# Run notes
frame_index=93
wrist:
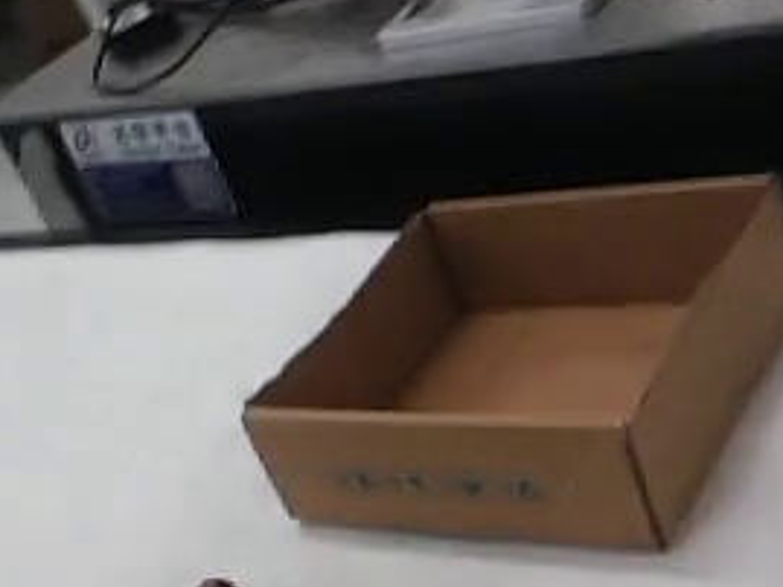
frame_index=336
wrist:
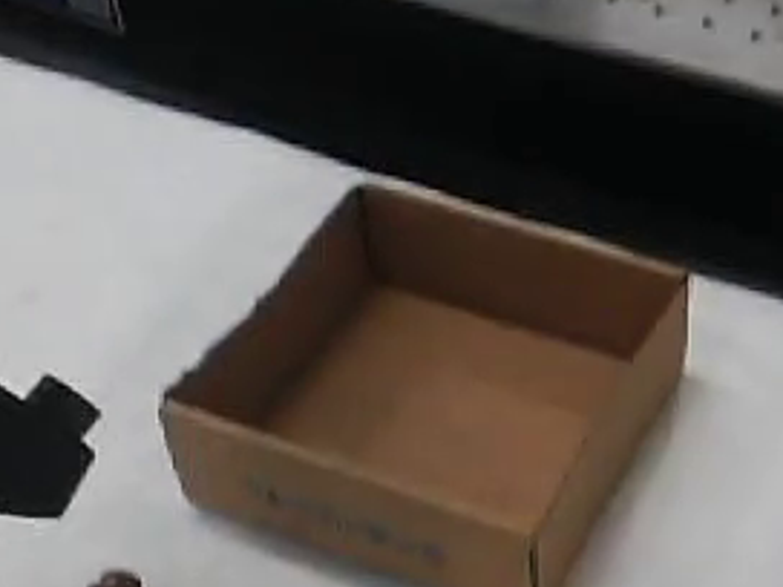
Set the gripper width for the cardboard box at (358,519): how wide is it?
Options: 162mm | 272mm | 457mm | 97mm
162mm
